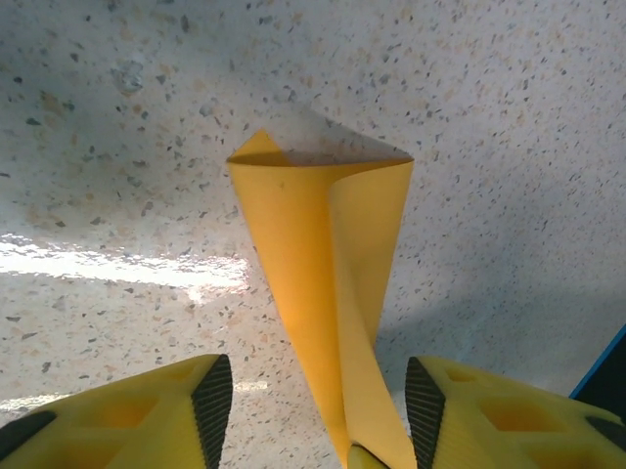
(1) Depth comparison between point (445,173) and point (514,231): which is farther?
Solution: Point (514,231).
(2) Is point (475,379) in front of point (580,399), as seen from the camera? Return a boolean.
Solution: True
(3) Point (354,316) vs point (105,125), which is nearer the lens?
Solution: Point (105,125).
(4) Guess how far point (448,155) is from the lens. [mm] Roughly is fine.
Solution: 170mm.
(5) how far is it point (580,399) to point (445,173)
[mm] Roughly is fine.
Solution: 633mm.
